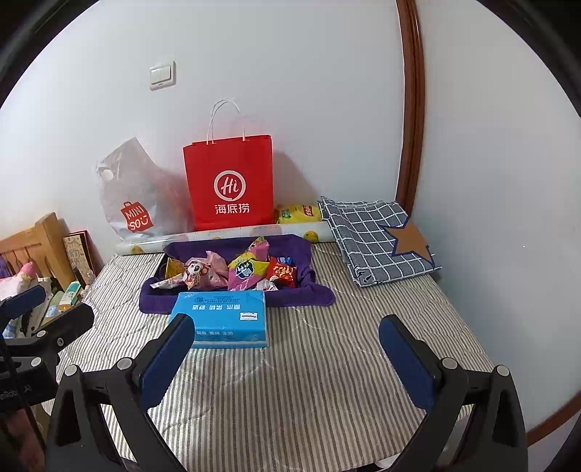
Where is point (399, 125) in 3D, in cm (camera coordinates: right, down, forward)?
(38.1, -43.0, 59.8)

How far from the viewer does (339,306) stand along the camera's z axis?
413mm

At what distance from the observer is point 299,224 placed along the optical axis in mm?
596

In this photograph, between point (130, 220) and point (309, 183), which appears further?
point (309, 183)

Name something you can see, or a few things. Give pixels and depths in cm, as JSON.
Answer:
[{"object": "folded checked cloth", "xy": [377, 239], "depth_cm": 55.5}, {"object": "grey plastic bag", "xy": [127, 196], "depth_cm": 46.5}, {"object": "blue tissue pack", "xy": [225, 316], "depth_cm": 31.8}, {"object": "red paper bag", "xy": [228, 185], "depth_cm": 54.3}, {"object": "yellow chip bag", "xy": [298, 214], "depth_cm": 64.9}, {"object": "purple towel", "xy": [312, 294], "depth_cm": 40.7}]

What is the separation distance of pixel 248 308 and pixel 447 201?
0.598 m

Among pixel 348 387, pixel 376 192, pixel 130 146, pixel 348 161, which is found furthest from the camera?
pixel 376 192

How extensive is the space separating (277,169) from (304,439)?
2.196 feet

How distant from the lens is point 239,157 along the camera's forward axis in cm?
50.4

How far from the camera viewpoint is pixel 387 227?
1.939ft

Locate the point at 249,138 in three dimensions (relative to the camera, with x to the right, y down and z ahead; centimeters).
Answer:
(-10.3, -31.2, 55.2)

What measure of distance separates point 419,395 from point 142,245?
656 mm

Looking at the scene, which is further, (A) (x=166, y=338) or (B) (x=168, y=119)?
(B) (x=168, y=119)

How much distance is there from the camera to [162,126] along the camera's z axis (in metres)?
0.528

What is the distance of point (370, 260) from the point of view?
485mm

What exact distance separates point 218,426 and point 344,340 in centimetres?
24.3

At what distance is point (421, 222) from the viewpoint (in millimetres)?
661

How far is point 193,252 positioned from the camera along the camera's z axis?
54.0 cm
